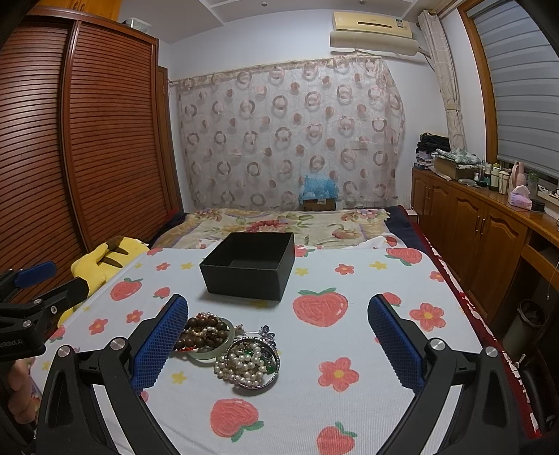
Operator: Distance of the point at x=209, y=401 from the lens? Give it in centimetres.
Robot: 17.1 cm, roughly.
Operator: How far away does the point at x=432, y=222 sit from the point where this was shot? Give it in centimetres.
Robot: About 161.1 cm.
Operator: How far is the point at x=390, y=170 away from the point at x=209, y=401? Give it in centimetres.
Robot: It comes to 225.4 cm.
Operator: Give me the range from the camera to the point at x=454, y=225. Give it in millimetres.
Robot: Roughly 1246 mm.
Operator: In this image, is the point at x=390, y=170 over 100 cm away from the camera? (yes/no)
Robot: Yes
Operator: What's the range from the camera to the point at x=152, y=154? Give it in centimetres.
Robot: It's about 119.5 cm away.
